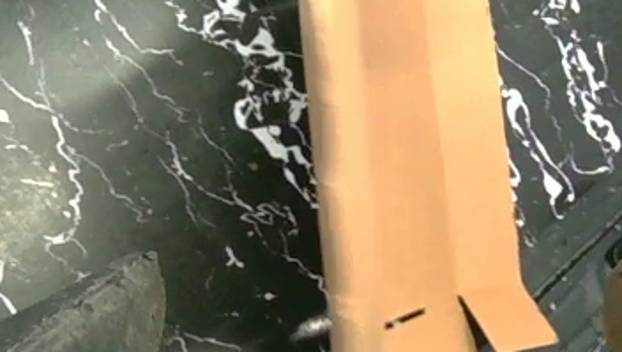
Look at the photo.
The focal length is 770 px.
The distance from the camera to the point at (539, 181) is 605mm.
Measured point to point, the point at (423, 110) and the point at (527, 296) are 159mm apart.
The image puts the point at (527, 296) at a depth of 555mm.
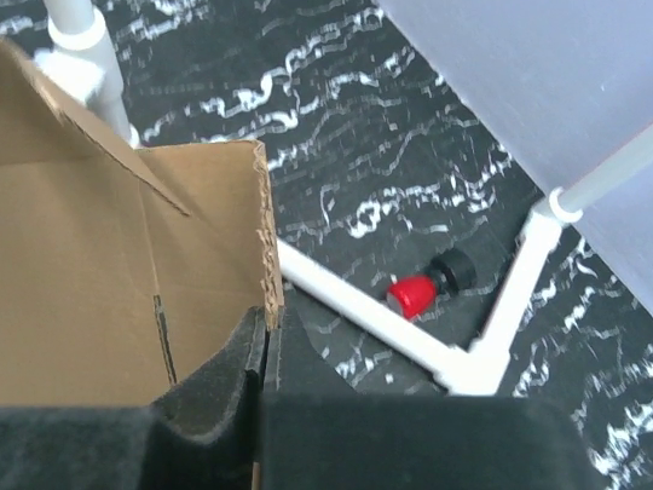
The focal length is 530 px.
The distance from the camera to the point at (402, 258) is 498mm.
Measured point to point, the point at (200, 300) and the point at (230, 96) are 366mm apart.
The image puts the point at (200, 300) at a depth of 204mm.
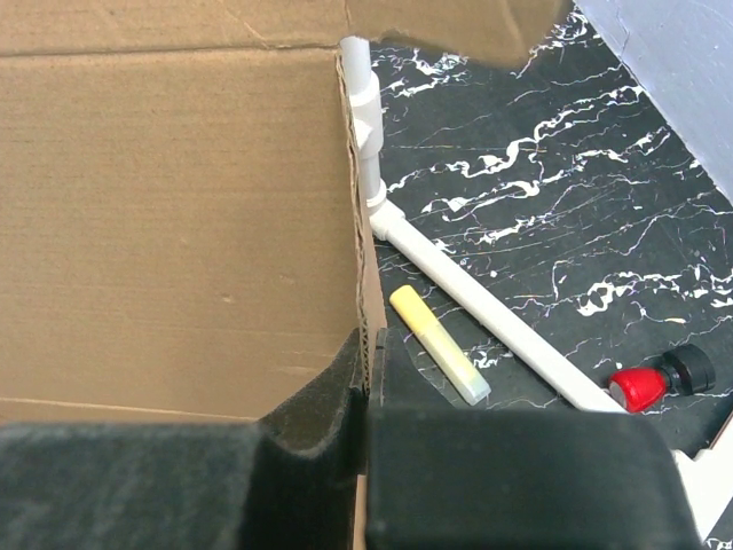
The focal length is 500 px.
The distance from the camera to the point at (331, 205) is 140mm.
Measured point to point, the point at (331, 205) and the point at (127, 151) are 58mm apart.
The image puts the point at (127, 151) at a depth of 141mm.
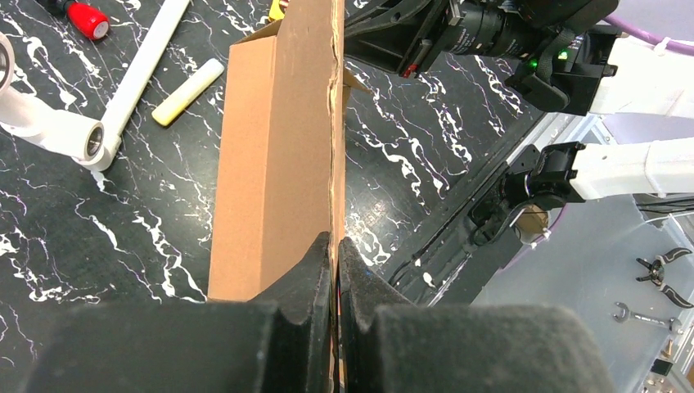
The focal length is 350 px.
The distance from the camera to the point at (672, 52) is 306mm.
Measured point to point, the point at (637, 263) and the point at (609, 34) are 597mm apart.
The image puts the point at (609, 34) at a depth of 326mm.
